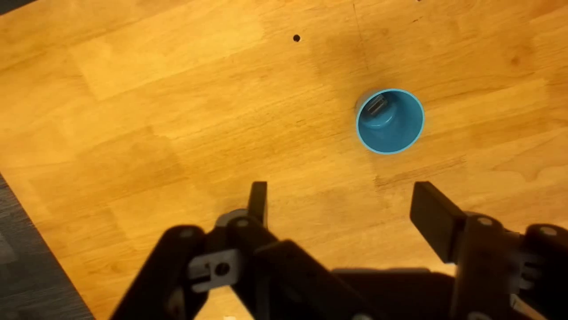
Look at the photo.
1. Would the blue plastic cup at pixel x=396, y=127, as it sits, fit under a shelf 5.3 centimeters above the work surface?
no
